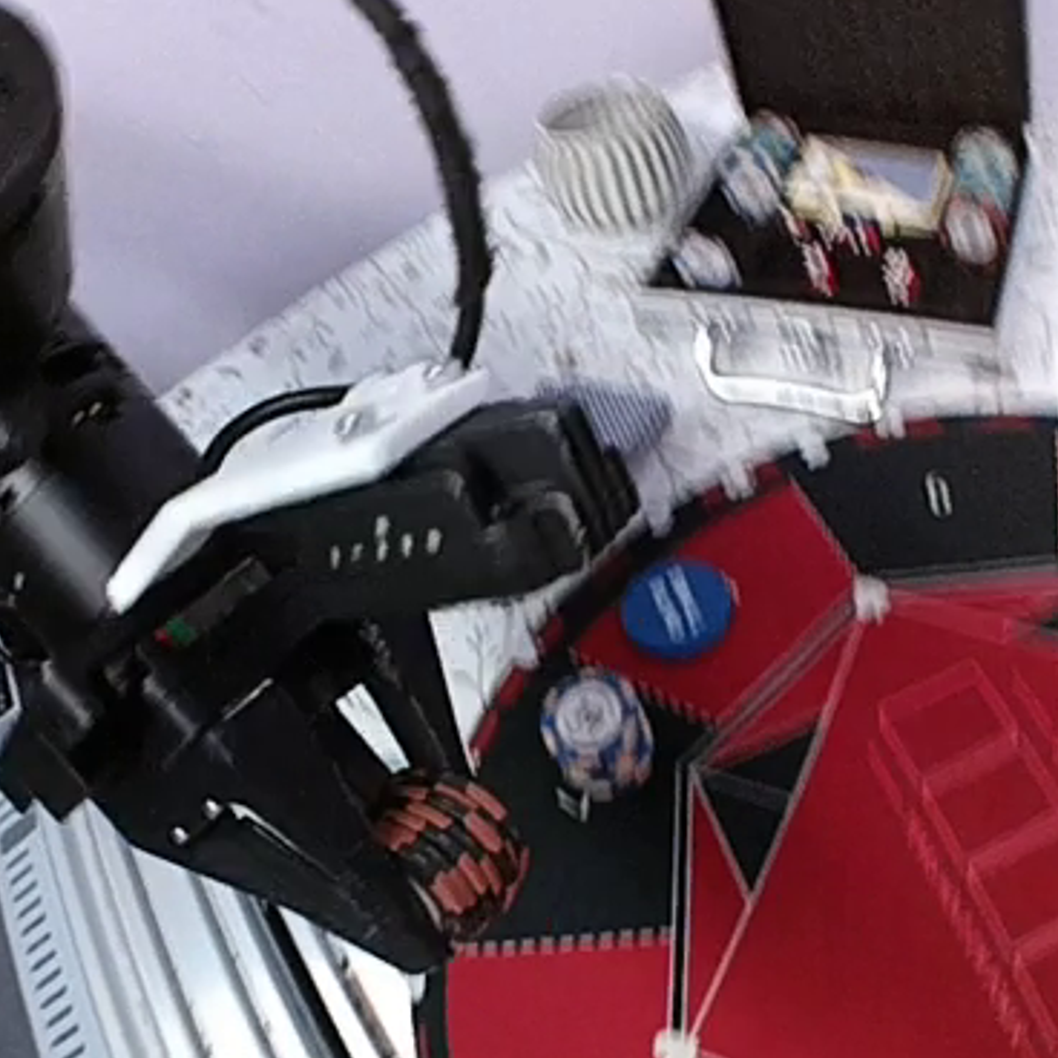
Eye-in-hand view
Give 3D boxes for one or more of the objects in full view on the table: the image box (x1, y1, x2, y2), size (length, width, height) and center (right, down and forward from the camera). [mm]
1. blue and white spool: [540, 670, 656, 802]; [46, 41, 23]; [29, 83, 384] mm

